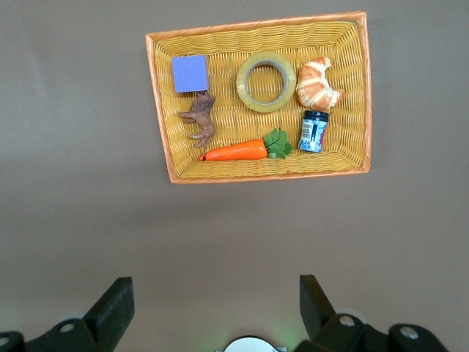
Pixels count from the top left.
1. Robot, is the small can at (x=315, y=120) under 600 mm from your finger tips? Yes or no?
Yes
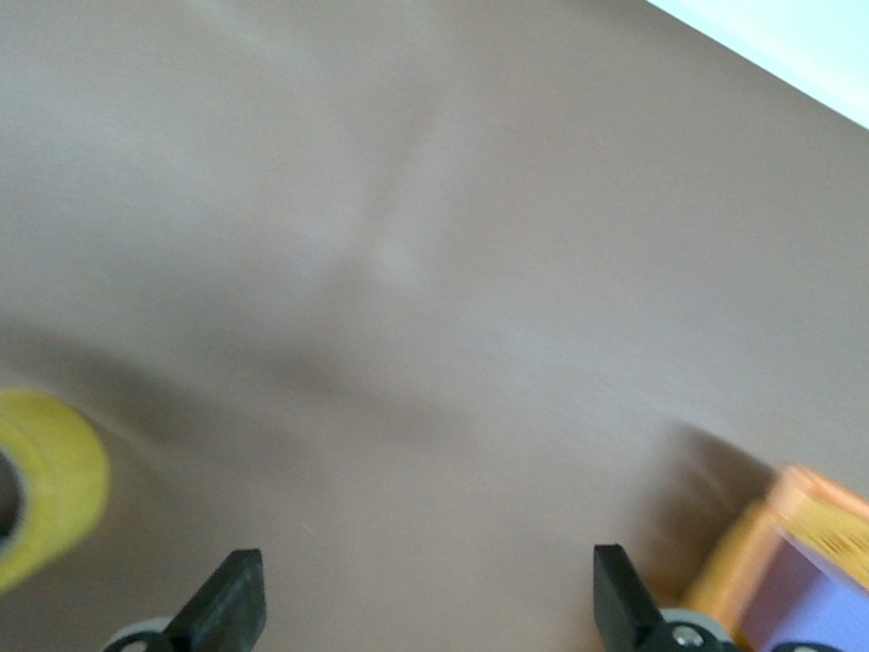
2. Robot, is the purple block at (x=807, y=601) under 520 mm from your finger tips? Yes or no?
Yes
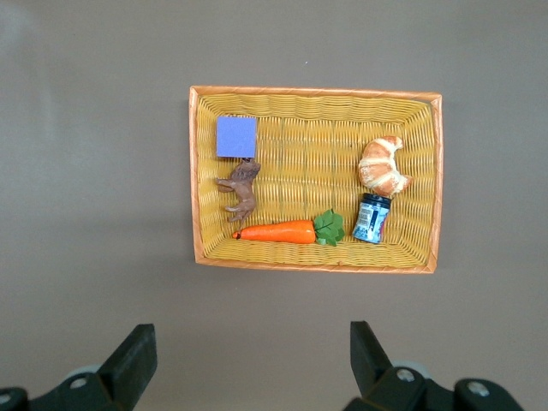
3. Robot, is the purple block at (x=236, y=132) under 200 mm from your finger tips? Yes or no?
No
